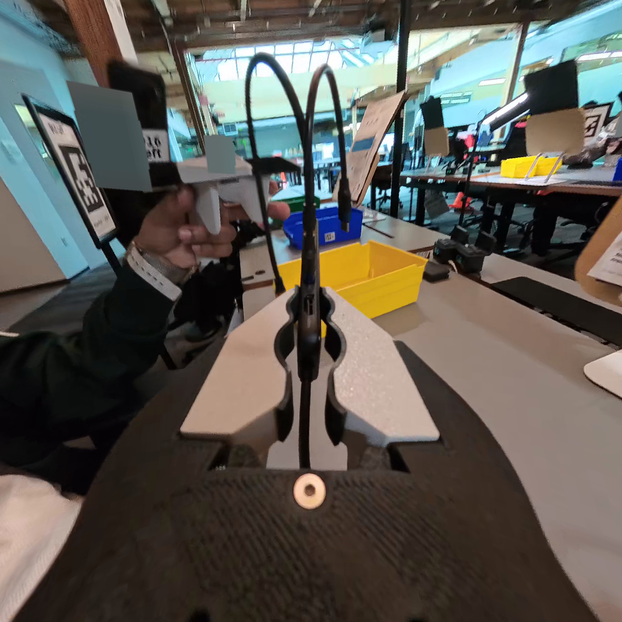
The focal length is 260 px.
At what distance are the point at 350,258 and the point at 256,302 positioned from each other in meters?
0.282

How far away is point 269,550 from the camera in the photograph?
43 mm

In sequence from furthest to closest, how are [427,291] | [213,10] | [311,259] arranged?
[213,10]
[427,291]
[311,259]

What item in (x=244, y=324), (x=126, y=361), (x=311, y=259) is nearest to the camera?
(x=244, y=324)

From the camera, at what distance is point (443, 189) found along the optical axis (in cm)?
242.1

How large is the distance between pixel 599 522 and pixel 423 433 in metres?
0.344

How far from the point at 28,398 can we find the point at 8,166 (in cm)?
422.9

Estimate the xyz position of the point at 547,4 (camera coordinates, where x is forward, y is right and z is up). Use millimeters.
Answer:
(4981, 4517, 5846)

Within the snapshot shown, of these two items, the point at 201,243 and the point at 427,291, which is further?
the point at 427,291

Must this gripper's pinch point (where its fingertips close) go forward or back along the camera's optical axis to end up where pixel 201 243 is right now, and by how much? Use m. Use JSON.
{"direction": "forward", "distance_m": 0.122}

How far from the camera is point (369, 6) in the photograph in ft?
15.469

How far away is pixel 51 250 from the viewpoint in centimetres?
316.4

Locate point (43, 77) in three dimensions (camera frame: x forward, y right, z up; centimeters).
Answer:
(357.4, -365.8, 319.2)

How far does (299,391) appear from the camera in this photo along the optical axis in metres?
0.425

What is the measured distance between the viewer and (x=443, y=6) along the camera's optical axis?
492.8 centimetres

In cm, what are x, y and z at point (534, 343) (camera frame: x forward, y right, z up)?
(45.0, 38.5, -5.6)

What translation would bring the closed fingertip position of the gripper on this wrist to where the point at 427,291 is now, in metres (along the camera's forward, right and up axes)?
(0.493, 0.287, 0.034)

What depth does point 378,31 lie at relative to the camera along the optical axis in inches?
185.80

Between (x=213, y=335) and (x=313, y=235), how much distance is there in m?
1.822

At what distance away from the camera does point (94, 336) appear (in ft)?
1.088

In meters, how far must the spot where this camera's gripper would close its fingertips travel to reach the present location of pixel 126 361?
0.331

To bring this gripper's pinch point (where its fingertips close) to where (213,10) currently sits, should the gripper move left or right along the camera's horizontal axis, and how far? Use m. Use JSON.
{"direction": "left", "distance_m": 1.680}

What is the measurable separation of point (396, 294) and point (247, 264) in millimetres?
579

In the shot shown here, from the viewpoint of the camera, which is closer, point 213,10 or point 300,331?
point 300,331

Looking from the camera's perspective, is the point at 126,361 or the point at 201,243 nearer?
the point at 201,243

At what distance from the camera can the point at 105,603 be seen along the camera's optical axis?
38 mm

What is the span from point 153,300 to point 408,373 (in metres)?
0.328
